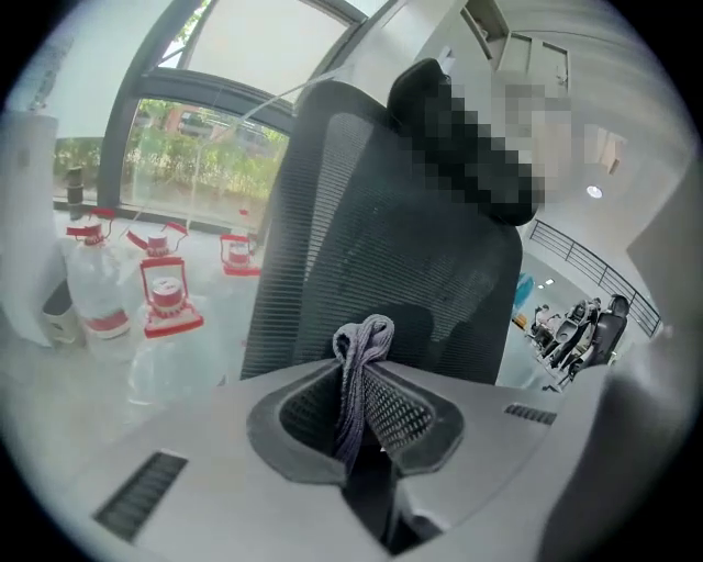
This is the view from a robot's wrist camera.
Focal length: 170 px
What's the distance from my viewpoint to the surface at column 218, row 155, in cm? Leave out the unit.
58.5

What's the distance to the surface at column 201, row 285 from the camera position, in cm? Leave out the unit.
40.5

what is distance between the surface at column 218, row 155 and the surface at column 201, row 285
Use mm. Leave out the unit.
702

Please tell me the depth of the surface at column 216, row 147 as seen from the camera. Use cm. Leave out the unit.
55.9

